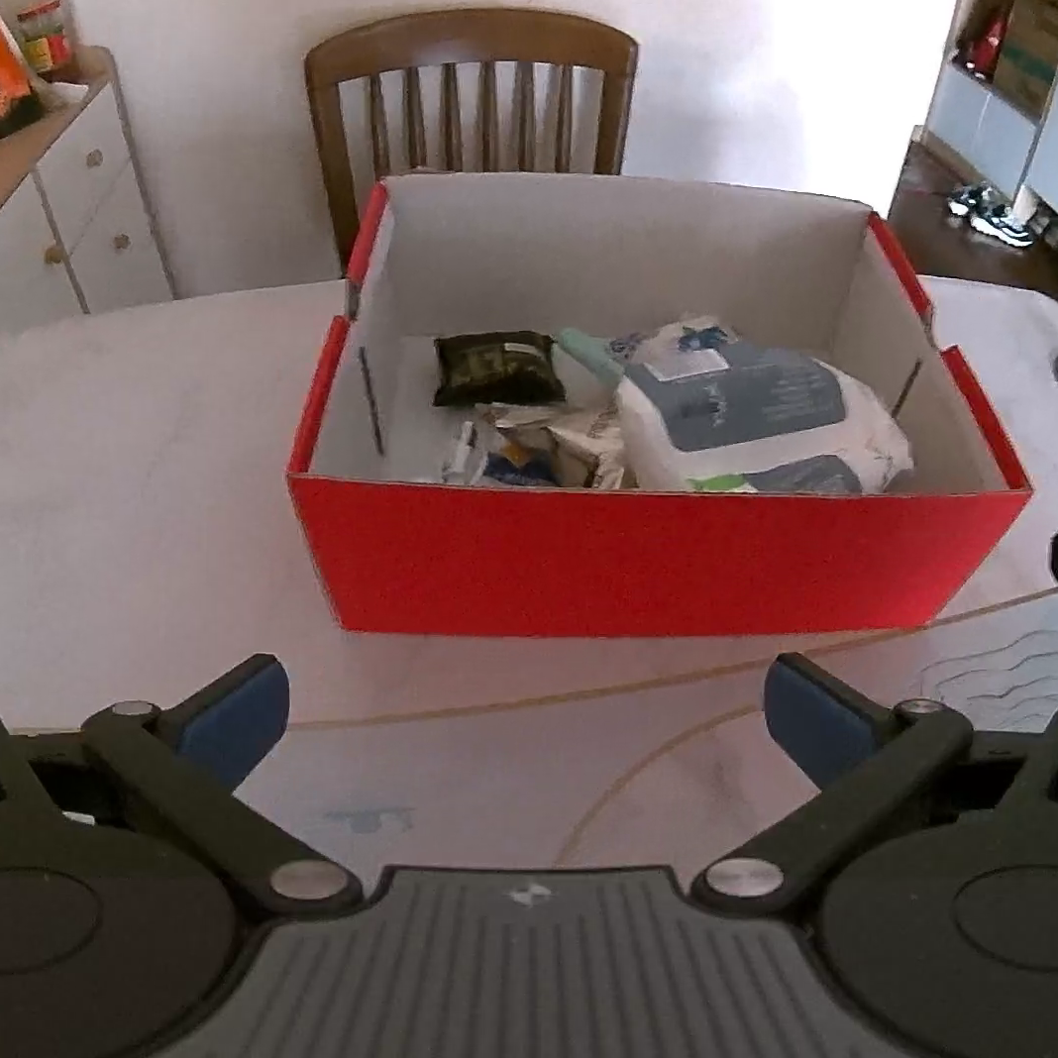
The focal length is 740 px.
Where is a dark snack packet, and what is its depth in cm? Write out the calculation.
Pixel: (482, 367)
Edges: (441, 370), (553, 367)
Span in pixels = √((553 − 441)² + (370 − 367)²) = 112 px
True span ≈ 5.9 cm
Depth = focal length × true span ÷ span in pixels = 740 × 5.9 ÷ 112 = 39.0 cm
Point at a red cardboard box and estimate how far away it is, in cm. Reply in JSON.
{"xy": [504, 251], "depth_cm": 39.7}
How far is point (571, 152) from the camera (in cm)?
101.9
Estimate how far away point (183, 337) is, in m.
0.445
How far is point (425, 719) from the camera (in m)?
0.293
